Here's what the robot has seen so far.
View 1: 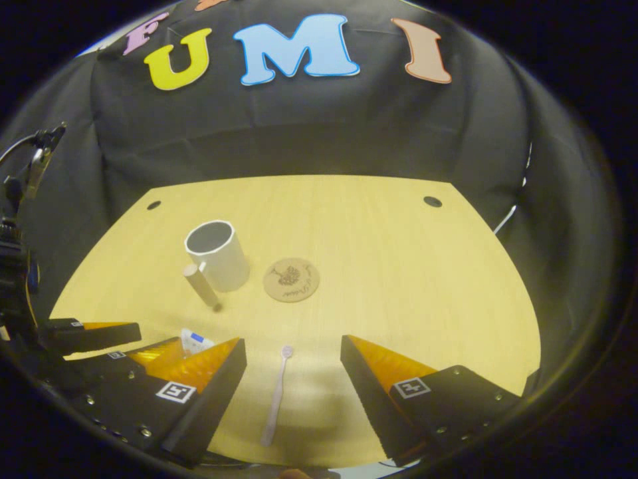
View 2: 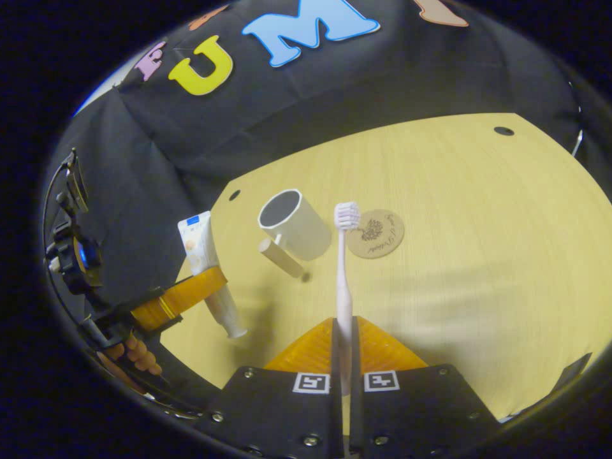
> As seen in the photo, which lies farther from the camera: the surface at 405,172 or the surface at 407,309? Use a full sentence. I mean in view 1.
As for the surface at 405,172 and the surface at 407,309, the farther away is the surface at 405,172.
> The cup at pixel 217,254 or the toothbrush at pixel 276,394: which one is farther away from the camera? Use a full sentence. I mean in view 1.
Between the toothbrush at pixel 276,394 and the cup at pixel 217,254, the one that lies farther from the camera is the cup.
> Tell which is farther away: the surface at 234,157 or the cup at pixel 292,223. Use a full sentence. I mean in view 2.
Between the surface at 234,157 and the cup at pixel 292,223, the object deeper in the scene is the surface at 234,157.
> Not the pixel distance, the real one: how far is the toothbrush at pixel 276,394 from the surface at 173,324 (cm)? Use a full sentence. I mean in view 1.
Measured in 3D, the distance from the toothbrush at pixel 276,394 to the surface at 173,324 is 20.3 centimeters.
